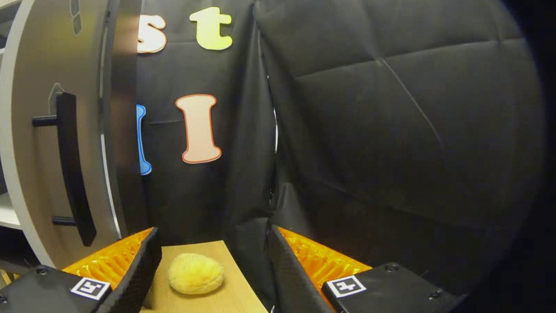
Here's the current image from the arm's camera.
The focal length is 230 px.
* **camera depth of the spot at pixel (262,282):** 105.7 cm
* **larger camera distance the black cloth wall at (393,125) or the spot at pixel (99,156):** the black cloth wall at (393,125)
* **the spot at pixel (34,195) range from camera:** 8.3 cm
